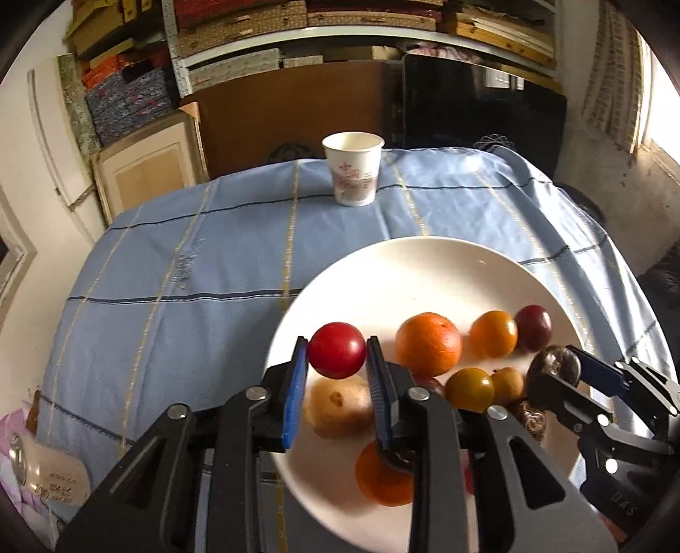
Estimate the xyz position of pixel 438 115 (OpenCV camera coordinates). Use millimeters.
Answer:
(427, -688, 874)

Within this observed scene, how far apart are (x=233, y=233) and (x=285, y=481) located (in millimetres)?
286

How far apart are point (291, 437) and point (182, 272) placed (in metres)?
0.273

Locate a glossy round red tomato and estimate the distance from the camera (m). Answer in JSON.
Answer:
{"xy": [337, 355], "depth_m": 0.110}

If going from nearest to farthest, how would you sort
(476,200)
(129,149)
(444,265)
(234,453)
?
(234,453), (444,265), (476,200), (129,149)

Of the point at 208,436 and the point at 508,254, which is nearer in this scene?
the point at 208,436

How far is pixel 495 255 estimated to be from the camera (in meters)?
0.213

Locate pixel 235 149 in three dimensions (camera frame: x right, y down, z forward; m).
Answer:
(-0.442, -0.575, 0.982)

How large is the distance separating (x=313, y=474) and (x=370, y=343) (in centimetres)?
9.4

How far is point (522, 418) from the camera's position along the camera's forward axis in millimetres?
116

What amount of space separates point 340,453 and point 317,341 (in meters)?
0.093

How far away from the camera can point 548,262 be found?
24.8 centimetres

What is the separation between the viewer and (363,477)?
0.364 ft

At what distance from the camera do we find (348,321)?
209mm

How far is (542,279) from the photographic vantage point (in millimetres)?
233

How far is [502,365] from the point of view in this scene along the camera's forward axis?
0.176 metres

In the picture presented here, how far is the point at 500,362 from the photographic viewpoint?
0.178 metres

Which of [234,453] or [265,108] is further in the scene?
[265,108]
